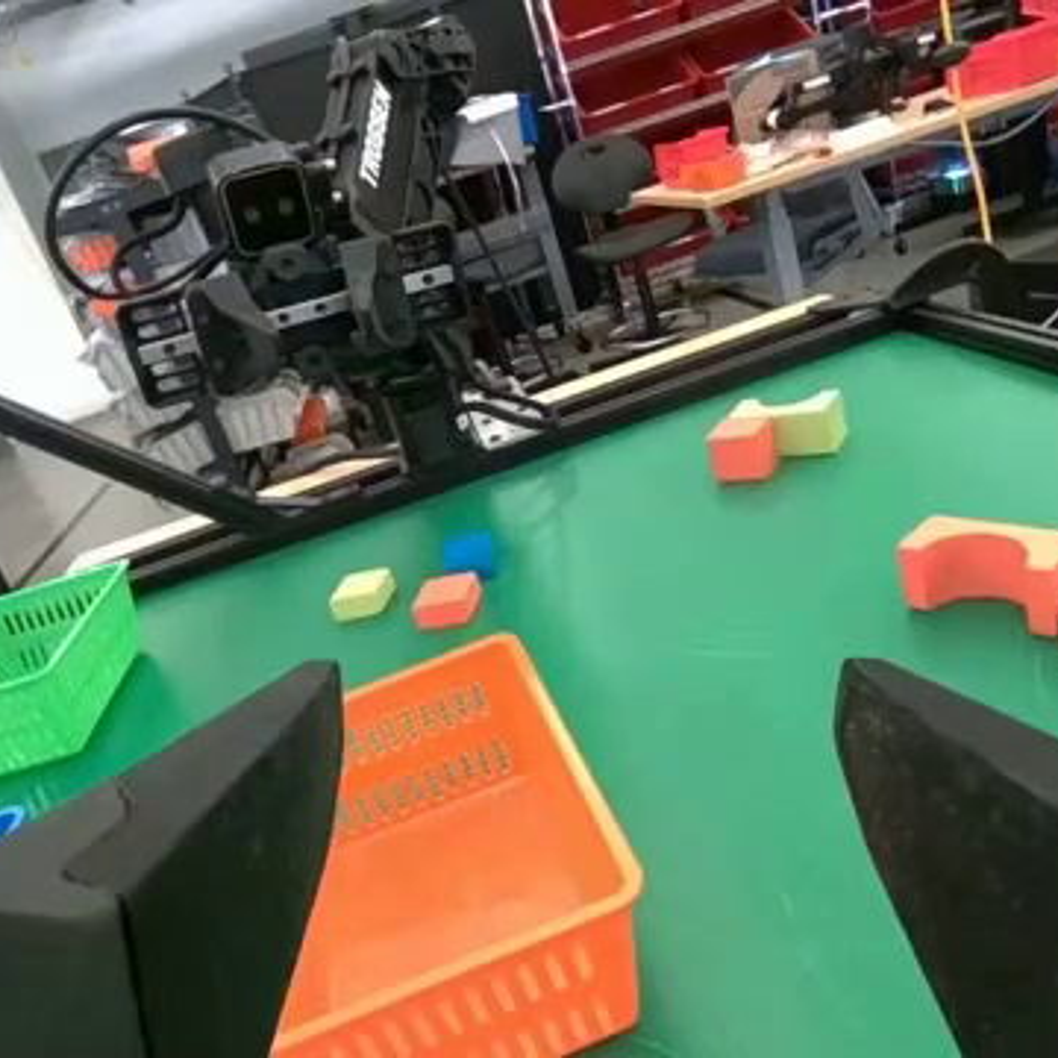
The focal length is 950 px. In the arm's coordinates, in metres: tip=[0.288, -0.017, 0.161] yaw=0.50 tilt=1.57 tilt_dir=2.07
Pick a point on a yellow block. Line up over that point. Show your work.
Yellow block: pixel (362, 592)
Spot straight below the gripper: below the picture
Gap right in the picture: about -0.133 m
Gap up in the picture: about 0.402 m
Picture right, in the arm's axes = (cos(yaw), sin(yaw)) = (cos(0.50), sin(0.50)) = (0.878, 0.479)
Picture up, in the arm's axes = (-sin(yaw), cos(yaw)) = (-0.479, 0.878)
Move = gap right * picture right + gap up * picture up = -0.133 * (0.878, 0.479) + 0.402 * (-0.479, 0.878) = (-0.309, 0.289) m
Target = tip + move = (0.288, -0.017) + (-0.309, 0.289) = (-0.021, 0.272) m
Distance to move = sqrt((-0.309)^2 + 0.289^2) = 0.423 m
Lined up already (within 0.02 m)? 0.423 >= 0.02, so no
